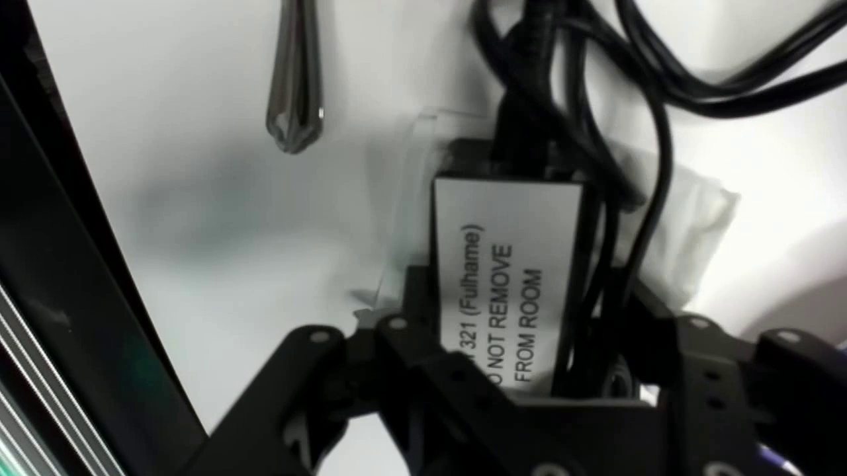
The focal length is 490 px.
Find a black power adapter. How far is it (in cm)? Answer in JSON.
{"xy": [509, 232], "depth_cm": 14.4}
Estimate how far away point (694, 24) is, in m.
0.142
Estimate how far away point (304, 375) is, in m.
0.101
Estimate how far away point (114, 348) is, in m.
0.215
